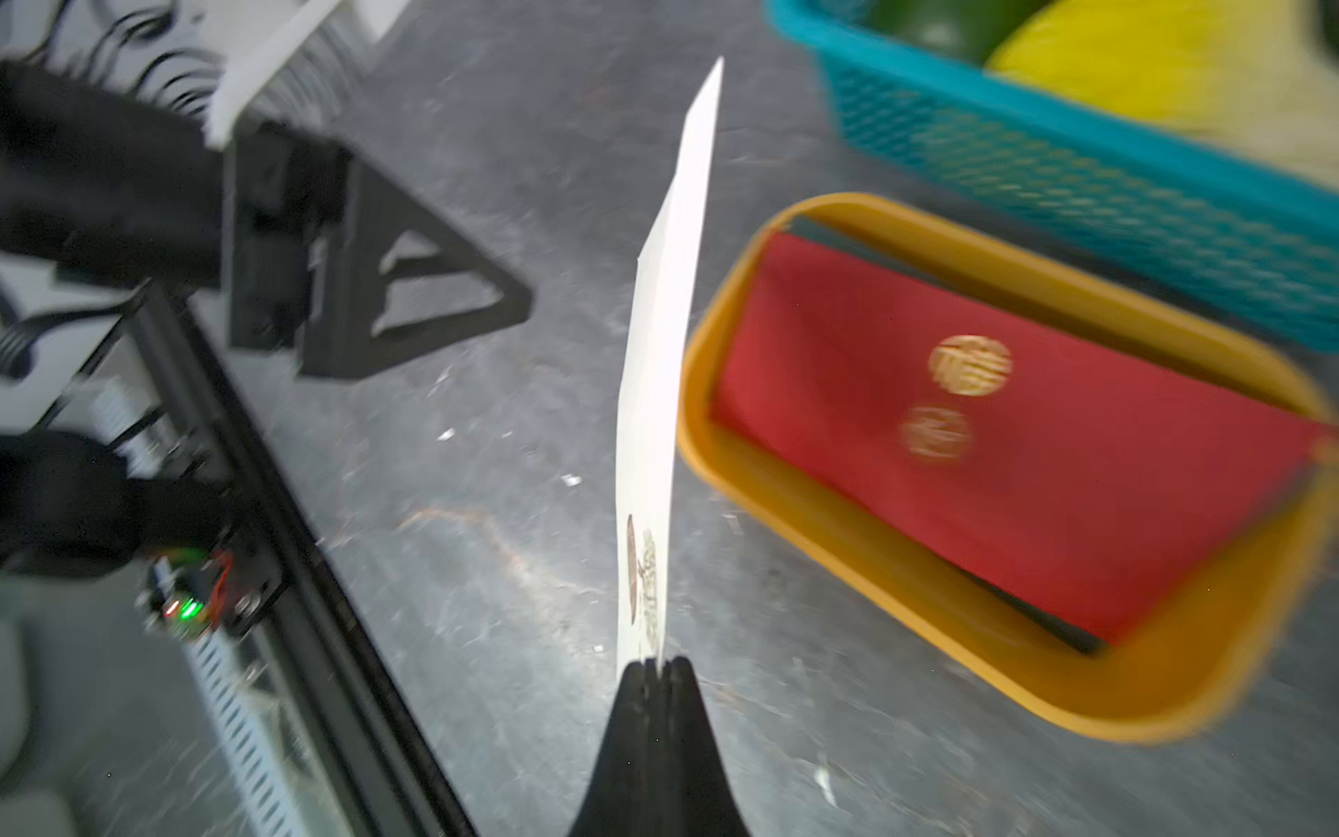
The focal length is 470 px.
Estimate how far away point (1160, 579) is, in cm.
19.5
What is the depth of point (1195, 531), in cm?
18.6
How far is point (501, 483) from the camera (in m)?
0.348
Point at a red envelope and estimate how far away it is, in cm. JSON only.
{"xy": [1118, 466], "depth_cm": 19.2}
